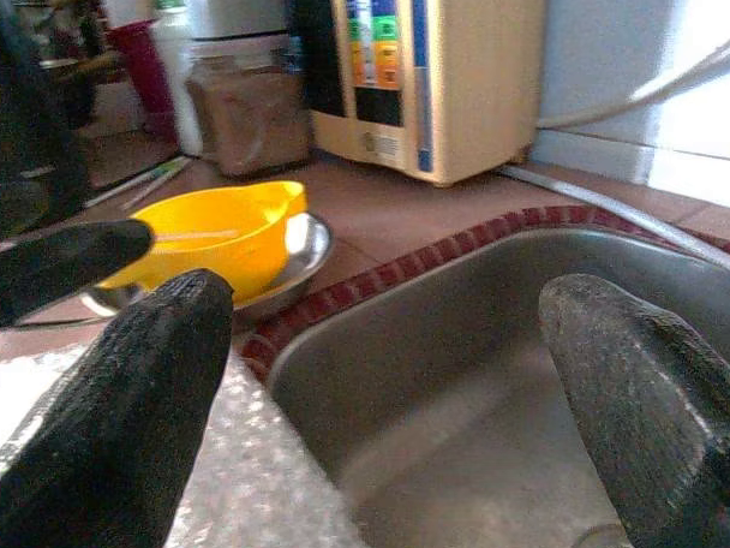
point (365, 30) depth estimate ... 42.7 cm
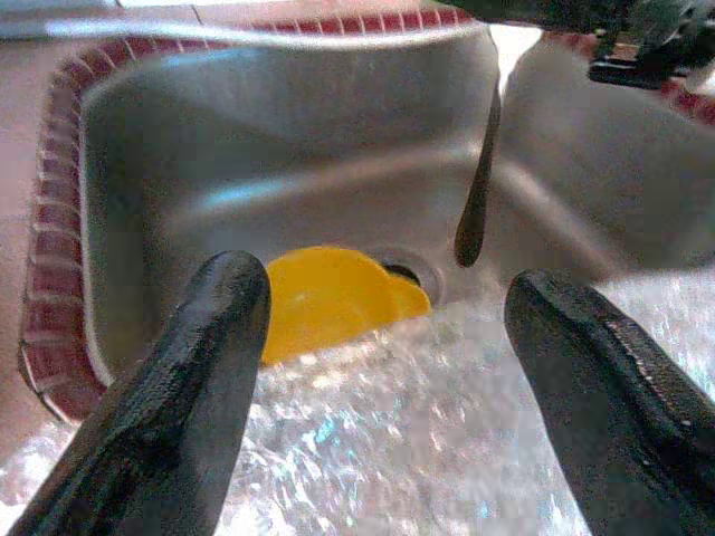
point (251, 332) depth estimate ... 8.3 cm
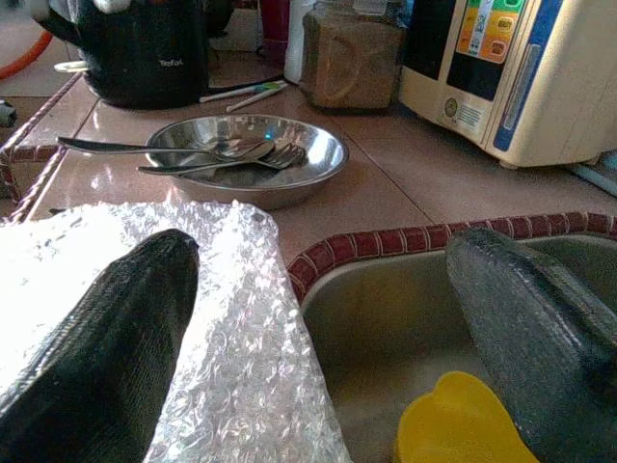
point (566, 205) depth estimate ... 33.4 cm
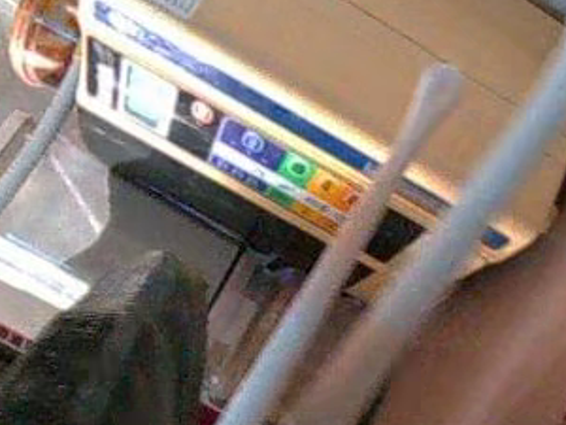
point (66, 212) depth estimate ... 60.9 cm
